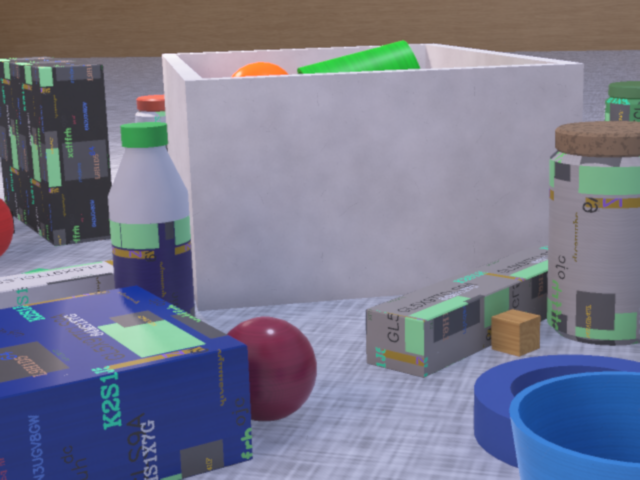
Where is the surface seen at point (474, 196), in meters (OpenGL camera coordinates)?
(0.118, 0.033, -0.819)

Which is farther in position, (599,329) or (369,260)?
(369,260)

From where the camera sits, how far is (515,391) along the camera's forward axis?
0.574 m

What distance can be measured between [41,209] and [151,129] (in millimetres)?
411

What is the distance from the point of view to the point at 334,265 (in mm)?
811

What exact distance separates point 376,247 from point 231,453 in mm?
312

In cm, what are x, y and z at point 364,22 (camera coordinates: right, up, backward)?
(17.2, 84.3, -416.6)

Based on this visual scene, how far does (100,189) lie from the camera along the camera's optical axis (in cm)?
103.6

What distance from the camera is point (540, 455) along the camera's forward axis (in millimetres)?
349

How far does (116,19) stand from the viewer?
446.6cm

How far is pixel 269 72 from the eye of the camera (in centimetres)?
103.7

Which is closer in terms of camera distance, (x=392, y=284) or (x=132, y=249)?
(x=132, y=249)

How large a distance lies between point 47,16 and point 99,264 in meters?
4.042

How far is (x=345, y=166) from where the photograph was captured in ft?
2.611

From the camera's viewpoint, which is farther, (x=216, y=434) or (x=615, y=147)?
(x=615, y=147)

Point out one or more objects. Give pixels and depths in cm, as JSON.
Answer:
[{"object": "box", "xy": [56, 147], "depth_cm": 100.9}, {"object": "cube", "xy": [515, 333], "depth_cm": 67.7}]

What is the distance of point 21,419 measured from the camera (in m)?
0.470

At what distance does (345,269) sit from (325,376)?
0.560 ft
